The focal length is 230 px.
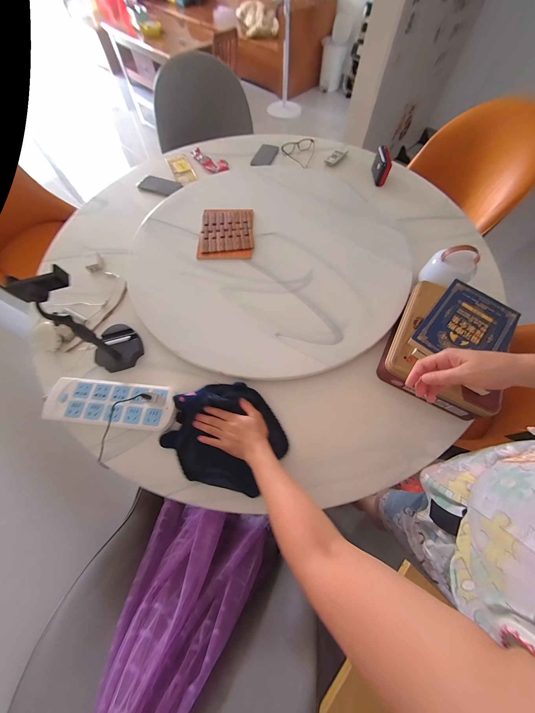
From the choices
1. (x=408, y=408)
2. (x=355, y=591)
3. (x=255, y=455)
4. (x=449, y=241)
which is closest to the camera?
(x=355, y=591)

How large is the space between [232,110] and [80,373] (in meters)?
1.40

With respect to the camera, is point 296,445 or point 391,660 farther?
point 296,445

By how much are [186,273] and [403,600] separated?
2.274 ft

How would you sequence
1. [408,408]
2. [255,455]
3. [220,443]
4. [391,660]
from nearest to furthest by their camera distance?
[391,660]
[255,455]
[220,443]
[408,408]

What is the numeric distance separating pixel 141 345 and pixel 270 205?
0.61m

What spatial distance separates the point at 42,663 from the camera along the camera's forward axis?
0.32 m

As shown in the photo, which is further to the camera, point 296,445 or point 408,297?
point 408,297

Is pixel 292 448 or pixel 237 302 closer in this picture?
pixel 292 448

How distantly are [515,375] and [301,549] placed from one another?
0.36 m

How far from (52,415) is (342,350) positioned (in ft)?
2.09

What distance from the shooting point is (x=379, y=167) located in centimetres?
81.3

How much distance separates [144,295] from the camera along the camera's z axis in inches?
23.56

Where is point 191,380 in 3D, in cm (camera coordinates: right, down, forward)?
(-17.8, 5.5, 54.0)

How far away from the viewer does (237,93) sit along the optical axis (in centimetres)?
105.9

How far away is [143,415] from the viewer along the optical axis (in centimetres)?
48.2

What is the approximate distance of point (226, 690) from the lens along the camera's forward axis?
341 mm

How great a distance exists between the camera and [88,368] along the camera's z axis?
0.55 metres

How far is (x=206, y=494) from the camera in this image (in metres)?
0.44

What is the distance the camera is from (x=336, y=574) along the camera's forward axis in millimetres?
237

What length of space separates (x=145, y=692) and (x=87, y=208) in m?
1.15

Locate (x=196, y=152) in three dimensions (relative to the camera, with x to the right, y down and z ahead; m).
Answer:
(-0.281, -0.815, 0.925)

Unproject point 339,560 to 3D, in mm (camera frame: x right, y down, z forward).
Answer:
(78, 220, 250)
